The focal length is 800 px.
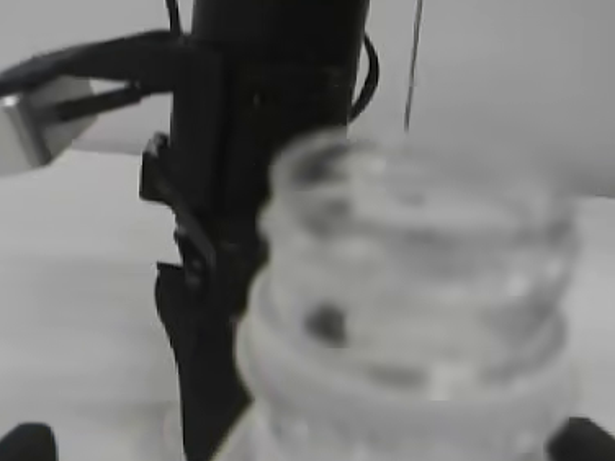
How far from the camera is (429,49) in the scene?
0.53m

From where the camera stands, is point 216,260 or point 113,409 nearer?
point 216,260

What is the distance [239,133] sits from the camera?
229 millimetres

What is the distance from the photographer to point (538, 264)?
457 mm

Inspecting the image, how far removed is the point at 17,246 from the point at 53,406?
0.16 metres

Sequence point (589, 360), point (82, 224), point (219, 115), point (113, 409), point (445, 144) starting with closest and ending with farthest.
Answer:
point (219, 115), point (113, 409), point (589, 360), point (82, 224), point (445, 144)

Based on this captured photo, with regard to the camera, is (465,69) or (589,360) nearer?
(589,360)

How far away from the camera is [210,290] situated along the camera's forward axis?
24.0 centimetres

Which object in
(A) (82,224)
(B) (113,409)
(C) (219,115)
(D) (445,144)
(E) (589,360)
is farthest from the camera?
(D) (445,144)

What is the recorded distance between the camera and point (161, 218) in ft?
1.61

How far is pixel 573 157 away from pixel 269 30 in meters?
0.37

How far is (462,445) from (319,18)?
6.49 inches

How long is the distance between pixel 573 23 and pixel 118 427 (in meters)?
0.37

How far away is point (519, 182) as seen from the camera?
0.55 meters

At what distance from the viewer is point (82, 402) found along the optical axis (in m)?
0.32

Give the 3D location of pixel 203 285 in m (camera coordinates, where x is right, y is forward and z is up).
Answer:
(-0.032, 0.243, -0.017)

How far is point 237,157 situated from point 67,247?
24.4 centimetres

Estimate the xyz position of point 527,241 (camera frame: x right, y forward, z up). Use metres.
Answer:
(0.131, 0.484, -0.006)

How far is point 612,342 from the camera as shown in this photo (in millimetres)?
385

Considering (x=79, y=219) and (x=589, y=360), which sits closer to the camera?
(x=589, y=360)

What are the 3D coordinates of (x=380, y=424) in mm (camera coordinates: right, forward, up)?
(27, 299, -72)

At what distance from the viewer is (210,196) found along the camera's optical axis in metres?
0.23
